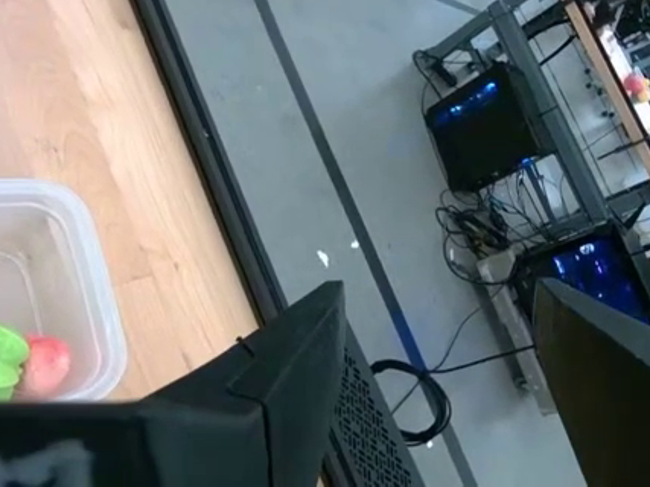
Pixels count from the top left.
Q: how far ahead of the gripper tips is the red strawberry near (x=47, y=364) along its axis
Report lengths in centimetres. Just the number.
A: 11.3
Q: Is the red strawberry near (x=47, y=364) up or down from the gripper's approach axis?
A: down
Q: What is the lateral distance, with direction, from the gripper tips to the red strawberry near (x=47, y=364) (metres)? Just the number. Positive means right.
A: -0.188
